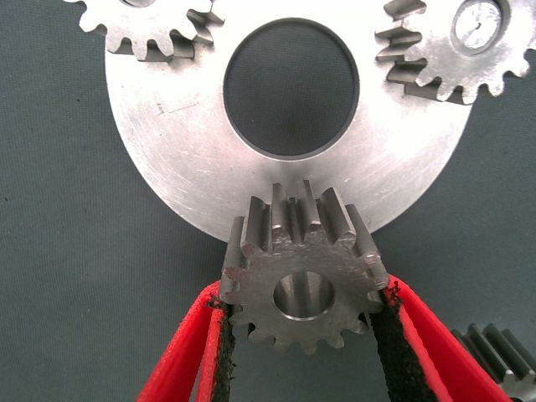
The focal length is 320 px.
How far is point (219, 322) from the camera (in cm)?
7.4
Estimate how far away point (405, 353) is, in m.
0.069
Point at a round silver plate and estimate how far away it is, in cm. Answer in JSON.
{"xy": [182, 142], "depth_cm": 12.5}
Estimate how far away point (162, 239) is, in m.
0.149
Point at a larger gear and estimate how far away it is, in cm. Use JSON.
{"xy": [450, 48], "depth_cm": 8.7}
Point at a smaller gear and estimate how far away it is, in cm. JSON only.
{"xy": [281, 292], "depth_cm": 8.5}
